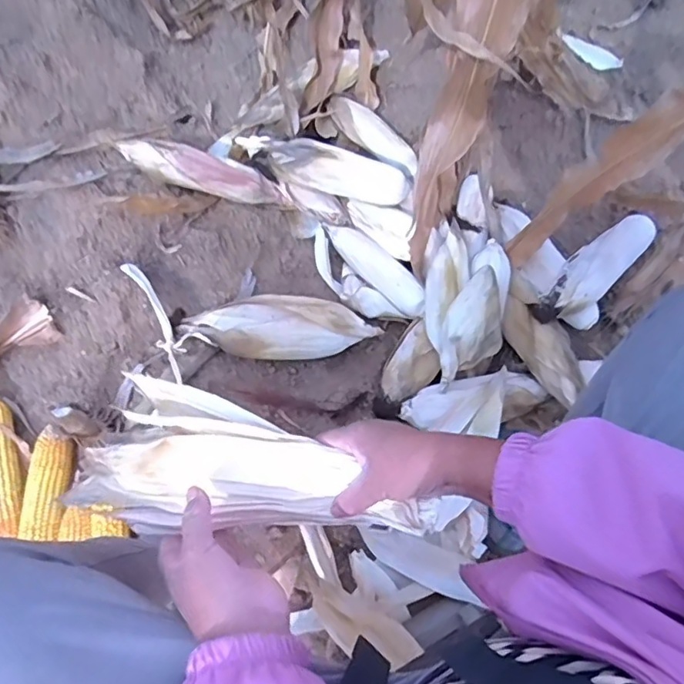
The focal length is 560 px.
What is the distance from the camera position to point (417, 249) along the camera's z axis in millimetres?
957

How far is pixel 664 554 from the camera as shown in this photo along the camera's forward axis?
32.1cm

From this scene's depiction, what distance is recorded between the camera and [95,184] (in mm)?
958

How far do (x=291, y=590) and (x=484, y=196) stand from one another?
689mm

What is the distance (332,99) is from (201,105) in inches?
10.56

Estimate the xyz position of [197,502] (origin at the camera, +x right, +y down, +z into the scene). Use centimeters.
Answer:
(-10.9, 12.1, 42.4)

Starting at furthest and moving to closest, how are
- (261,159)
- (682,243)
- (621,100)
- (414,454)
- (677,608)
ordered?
(621,100) → (261,159) → (682,243) → (414,454) → (677,608)

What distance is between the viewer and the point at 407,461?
0.431 metres

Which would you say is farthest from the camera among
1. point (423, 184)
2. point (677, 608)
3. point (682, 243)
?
point (423, 184)

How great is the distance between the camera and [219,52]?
126.8 centimetres

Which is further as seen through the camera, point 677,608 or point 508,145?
point 508,145

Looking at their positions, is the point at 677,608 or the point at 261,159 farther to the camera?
the point at 261,159

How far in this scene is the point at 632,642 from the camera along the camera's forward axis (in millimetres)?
300

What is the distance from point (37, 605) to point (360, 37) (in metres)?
1.071

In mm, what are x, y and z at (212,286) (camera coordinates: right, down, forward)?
(-212, -90, 926)

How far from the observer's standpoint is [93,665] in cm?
34.2

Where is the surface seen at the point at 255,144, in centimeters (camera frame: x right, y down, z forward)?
(-16.1, -36.8, 105.1)

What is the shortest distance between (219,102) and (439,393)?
79.4 centimetres

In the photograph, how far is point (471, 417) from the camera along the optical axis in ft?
2.701

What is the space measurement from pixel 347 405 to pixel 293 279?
0.246m

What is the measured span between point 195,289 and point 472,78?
528 millimetres

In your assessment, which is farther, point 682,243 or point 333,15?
point 333,15

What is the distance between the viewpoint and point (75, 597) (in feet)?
1.221
